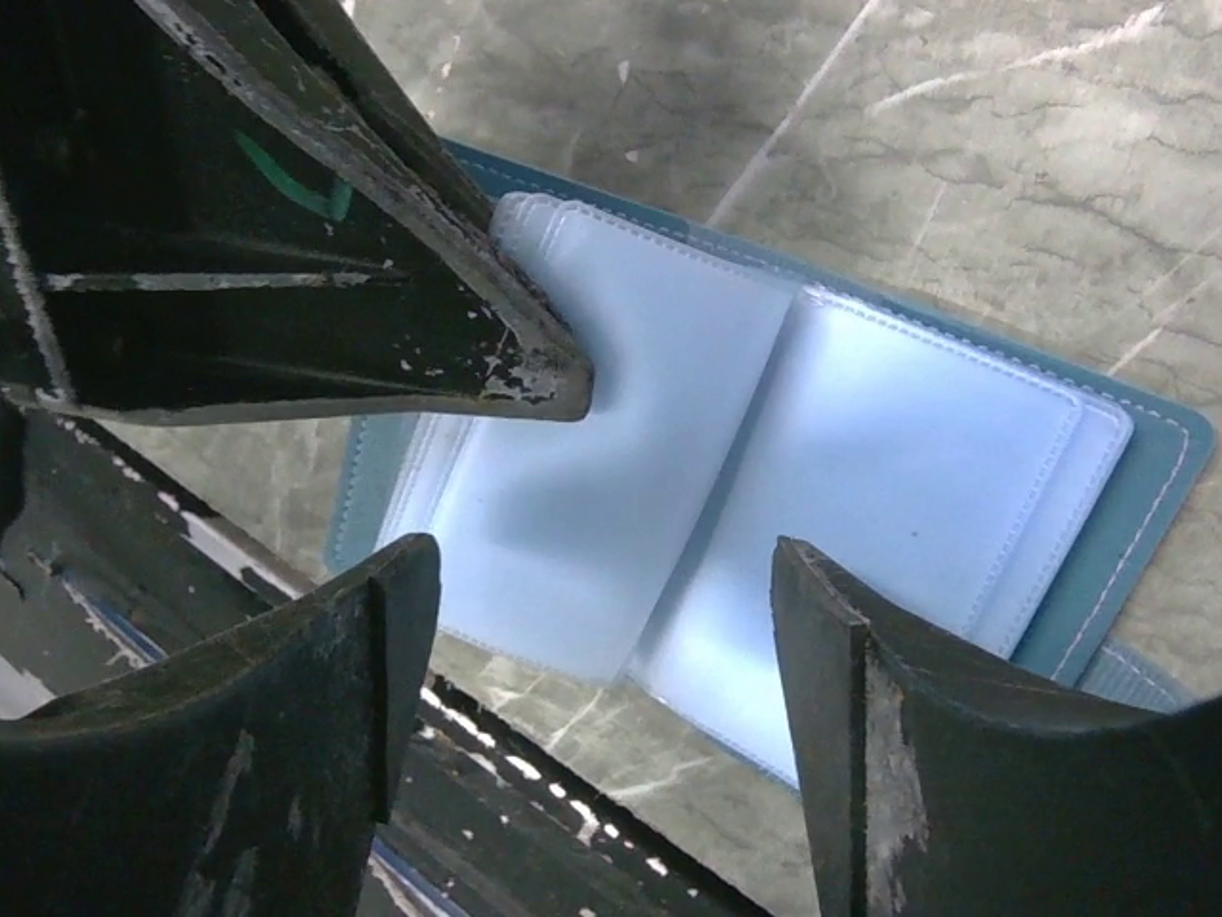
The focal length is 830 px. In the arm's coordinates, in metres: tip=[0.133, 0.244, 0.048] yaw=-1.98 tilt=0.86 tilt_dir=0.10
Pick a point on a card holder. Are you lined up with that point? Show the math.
Card holder: pixel (556, 505)
Where the gripper would land if lowered vertically: (641, 542)
Offset right in the picture ≈ -0.013 m
Offset up in the picture ≈ 0.008 m
Picture right, in the arm's axes = (cos(yaw), sin(yaw)) = (cos(-1.98), sin(-1.98)) = (-0.398, -0.917)
Picture up, in the arm's axes = (-sin(yaw), cos(yaw)) = (0.917, -0.398)
Move = offset right × picture right + offset up × picture up = -0.013 × (-0.398, -0.917) + 0.008 × (0.917, -0.398) = (0.013, 0.009) m
Target = tip + move = (0.133, 0.244) + (0.013, 0.009) = (0.146, 0.253) m
Distance to move = √(0.013² + 0.009²) = 0.016 m
Lined up (within 0.02 m)? 0.016 < 0.02, so yes
